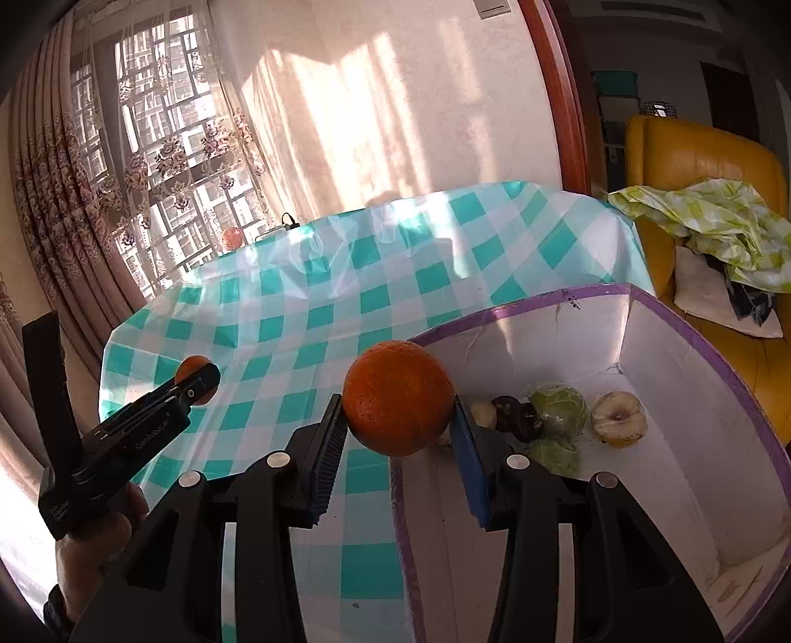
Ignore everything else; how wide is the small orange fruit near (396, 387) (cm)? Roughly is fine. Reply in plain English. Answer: The breadth of the small orange fruit near (396, 387) is about 4 cm.
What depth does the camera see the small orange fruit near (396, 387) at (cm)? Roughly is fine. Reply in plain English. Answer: The camera is separated from the small orange fruit near (396, 387) by 10 cm.
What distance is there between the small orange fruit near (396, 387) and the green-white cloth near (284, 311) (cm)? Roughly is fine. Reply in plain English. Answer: From the small orange fruit near (396, 387) to the green-white cloth near (284, 311) it is 56 cm.
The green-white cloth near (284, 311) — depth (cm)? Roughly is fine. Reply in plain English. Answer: The z-distance from the camera to the green-white cloth near (284, 311) is 60 cm.
